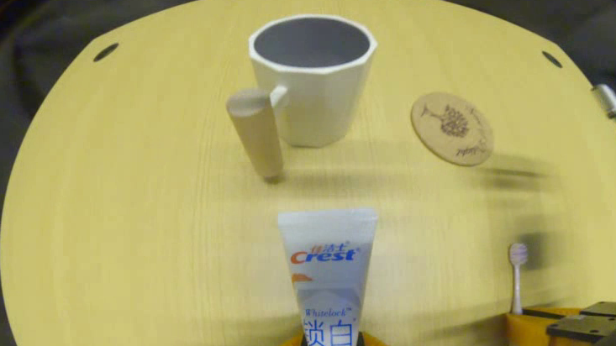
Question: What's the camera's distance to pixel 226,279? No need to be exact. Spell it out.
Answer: seven inches

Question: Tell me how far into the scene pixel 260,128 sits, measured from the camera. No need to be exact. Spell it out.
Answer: five inches

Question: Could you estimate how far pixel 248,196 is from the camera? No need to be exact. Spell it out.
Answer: nine inches

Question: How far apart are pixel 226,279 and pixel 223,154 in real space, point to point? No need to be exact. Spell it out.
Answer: five inches

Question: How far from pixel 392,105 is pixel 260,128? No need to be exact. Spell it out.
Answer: seven inches

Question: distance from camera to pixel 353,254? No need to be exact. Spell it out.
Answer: five inches

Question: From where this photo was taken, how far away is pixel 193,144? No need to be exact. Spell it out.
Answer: ten inches

